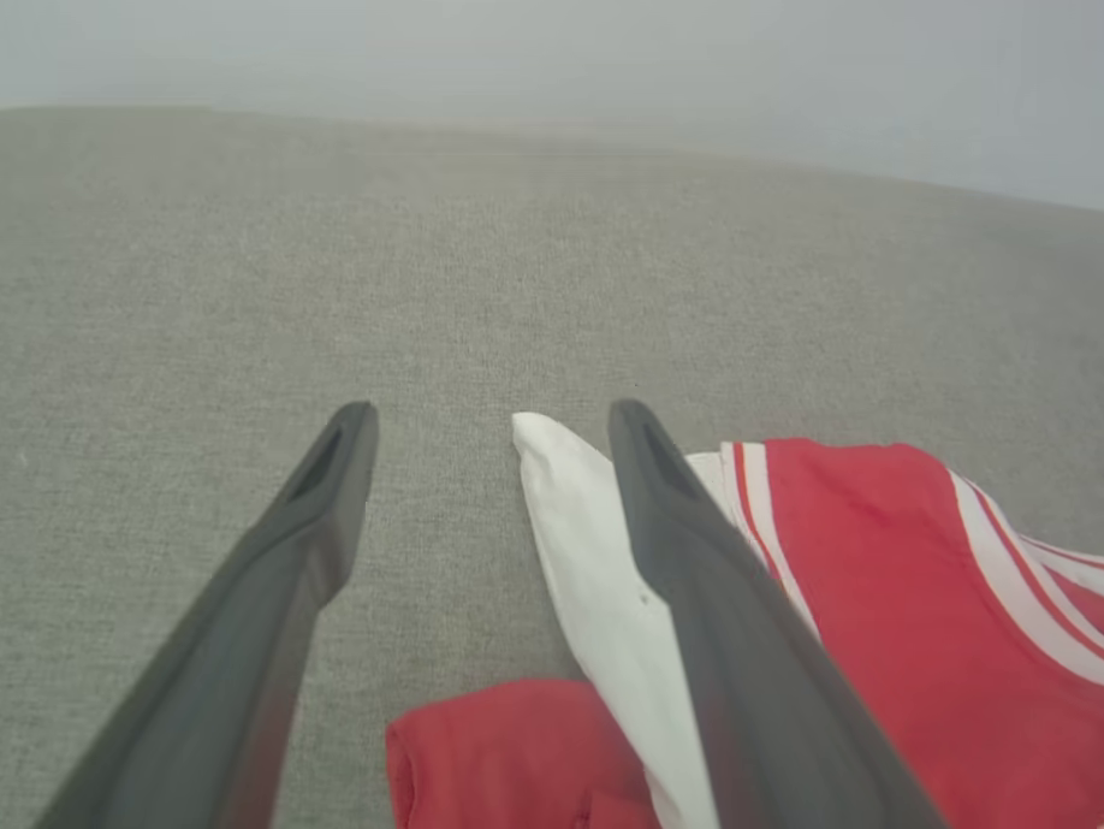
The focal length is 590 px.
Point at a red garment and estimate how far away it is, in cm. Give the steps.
Location: (511, 755)
Edge pixels: (387, 754), (634, 754)
Size in pixels = 634 - 387 = 247 px
True size ≈ 7.3 cm
Depth = focal length × true size / size in pixels = 590 × 7.3 / 247 = 17.4 cm
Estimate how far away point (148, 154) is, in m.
0.339
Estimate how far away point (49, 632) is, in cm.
18.1
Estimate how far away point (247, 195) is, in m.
0.320
